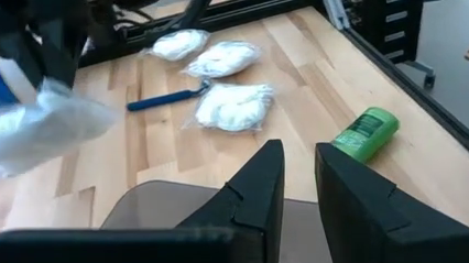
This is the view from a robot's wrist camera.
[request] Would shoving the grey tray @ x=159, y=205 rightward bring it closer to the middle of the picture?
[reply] Yes
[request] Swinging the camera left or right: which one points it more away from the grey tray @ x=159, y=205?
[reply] Right
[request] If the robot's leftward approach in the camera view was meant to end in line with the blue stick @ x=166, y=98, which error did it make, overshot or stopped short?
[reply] Stopped short
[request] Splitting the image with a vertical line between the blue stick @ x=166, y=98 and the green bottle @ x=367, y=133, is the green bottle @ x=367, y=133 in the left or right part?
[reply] Right
